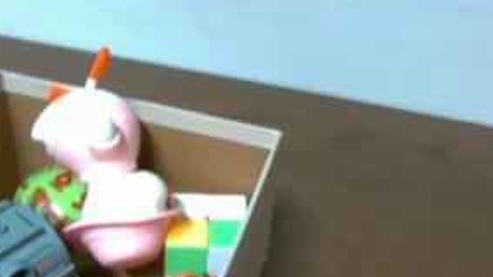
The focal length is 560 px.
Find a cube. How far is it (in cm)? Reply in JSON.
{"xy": [185, 239], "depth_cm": 31.7}
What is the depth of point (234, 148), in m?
0.341
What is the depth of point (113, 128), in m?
0.295
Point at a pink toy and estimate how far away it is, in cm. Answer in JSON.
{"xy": [87, 128], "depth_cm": 29.4}
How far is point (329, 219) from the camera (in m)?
0.439
